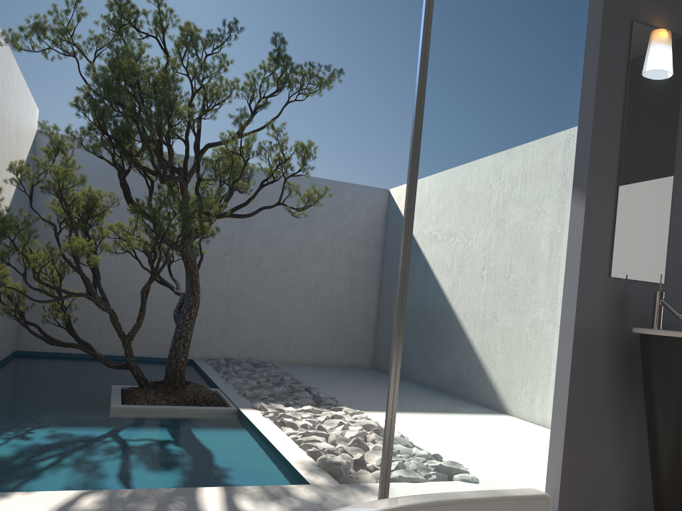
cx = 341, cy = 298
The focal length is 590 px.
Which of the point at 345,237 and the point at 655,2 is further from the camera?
the point at 345,237

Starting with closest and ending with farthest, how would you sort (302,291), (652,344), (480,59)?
1. (652,344)
2. (480,59)
3. (302,291)

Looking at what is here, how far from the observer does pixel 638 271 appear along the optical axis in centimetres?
296

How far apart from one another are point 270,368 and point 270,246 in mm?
1800

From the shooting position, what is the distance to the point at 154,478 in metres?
3.12

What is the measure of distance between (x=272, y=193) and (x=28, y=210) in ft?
10.2

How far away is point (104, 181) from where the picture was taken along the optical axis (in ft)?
25.0

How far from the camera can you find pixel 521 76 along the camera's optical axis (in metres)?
2.83

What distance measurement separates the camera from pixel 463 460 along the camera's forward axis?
2.77 meters

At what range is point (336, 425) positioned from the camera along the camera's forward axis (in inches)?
178

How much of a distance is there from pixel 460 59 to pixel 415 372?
145 centimetres

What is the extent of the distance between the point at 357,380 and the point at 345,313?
1606 millimetres

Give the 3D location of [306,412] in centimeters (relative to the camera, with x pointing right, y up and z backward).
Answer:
(-29, -96, -496)

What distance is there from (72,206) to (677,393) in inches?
176

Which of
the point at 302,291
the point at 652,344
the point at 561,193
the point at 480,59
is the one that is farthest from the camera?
the point at 302,291

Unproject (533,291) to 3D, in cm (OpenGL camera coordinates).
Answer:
(94, 3, -289)

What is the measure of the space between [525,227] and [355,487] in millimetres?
1596

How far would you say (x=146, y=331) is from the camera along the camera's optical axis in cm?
784

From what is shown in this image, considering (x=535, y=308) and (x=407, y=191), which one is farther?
(x=535, y=308)

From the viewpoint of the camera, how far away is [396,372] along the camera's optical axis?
2.62 meters

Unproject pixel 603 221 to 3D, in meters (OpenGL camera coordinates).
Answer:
(1.29, 0.37, -2.88)

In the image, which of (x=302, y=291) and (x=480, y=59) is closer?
(x=480, y=59)

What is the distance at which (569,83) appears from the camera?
9.61 feet
